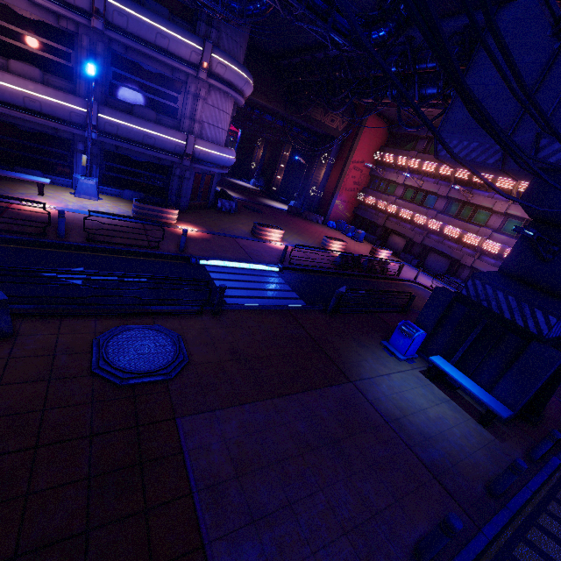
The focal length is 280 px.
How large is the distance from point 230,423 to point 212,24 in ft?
63.8

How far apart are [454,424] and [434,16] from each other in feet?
31.6

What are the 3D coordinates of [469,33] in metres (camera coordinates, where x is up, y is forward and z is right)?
(10.15, 11.54, 7.77)

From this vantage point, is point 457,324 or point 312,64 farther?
point 312,64

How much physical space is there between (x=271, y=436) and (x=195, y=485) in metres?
1.72

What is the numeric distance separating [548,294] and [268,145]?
44.0m

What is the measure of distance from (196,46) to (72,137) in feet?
26.5

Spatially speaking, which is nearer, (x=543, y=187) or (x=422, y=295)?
(x=543, y=187)

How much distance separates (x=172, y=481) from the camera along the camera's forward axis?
4496mm

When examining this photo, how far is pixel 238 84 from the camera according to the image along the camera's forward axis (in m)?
17.1

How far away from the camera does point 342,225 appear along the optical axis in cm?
3284

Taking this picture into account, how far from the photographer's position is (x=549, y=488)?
7238mm

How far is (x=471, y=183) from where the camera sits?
2414cm

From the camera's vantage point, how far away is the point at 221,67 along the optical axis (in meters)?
15.7

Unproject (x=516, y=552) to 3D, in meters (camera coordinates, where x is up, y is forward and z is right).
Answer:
(-5.30, 5.46, 4.60)

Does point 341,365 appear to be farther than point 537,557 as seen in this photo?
Yes

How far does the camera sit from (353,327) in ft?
37.8

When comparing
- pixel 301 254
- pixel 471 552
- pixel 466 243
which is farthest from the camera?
pixel 466 243

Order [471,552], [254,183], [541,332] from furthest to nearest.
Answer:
1. [254,183]
2. [541,332]
3. [471,552]

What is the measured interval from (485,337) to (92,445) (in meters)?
11.0

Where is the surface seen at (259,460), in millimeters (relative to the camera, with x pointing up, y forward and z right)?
(-3377, 5258, -403)

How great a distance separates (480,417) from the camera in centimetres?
873

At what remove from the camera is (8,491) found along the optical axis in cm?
378
